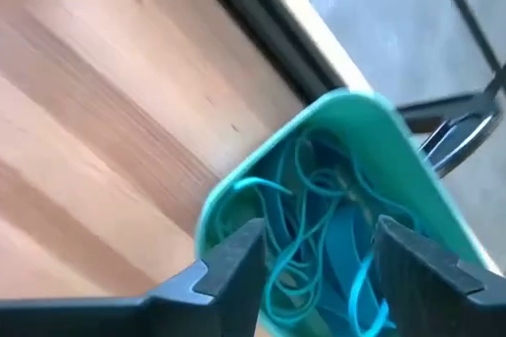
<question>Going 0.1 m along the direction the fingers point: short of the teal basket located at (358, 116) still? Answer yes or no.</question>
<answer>No.</answer>
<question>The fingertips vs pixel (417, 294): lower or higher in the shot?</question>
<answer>Higher.</answer>
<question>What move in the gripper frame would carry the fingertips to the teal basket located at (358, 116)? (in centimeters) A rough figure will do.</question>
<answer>2 right, 3 up, 5 forward</answer>
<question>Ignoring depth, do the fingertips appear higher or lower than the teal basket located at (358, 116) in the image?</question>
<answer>Lower.</answer>
